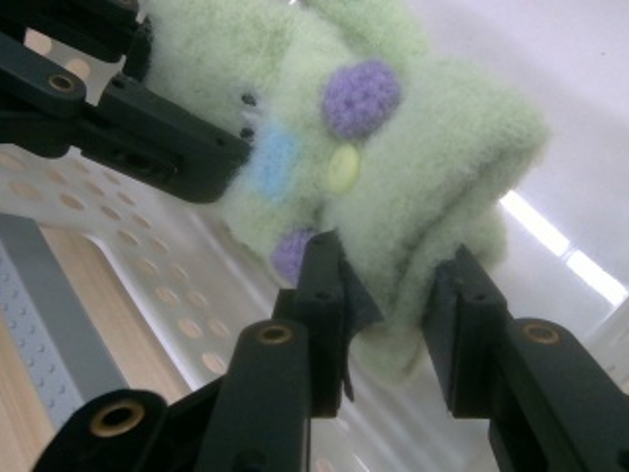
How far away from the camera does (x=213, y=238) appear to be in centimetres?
19.5

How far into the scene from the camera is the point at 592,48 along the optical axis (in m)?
0.152

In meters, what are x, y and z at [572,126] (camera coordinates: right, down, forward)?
(0.094, -0.040, 0.149)

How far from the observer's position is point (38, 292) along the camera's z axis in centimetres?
11.4

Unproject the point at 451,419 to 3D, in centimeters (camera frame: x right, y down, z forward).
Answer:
(4.7, 6.3, 14.3)

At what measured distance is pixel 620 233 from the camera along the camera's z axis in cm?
13.5

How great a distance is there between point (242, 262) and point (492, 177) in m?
0.126

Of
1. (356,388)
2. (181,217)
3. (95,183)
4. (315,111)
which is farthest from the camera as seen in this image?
(181,217)

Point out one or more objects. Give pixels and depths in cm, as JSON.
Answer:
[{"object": "toy", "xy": [358, 128], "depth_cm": 8.9}]

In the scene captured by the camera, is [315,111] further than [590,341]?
No

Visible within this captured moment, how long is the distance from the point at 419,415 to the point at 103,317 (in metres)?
0.153

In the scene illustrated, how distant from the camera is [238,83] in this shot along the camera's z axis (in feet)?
0.391

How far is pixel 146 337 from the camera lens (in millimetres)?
198

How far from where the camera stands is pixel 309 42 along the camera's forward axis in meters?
0.110

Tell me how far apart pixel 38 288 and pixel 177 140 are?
2.09 inches

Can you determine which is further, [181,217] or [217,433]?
[181,217]

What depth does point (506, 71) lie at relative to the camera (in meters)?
0.163

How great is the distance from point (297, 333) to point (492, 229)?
0.174ft
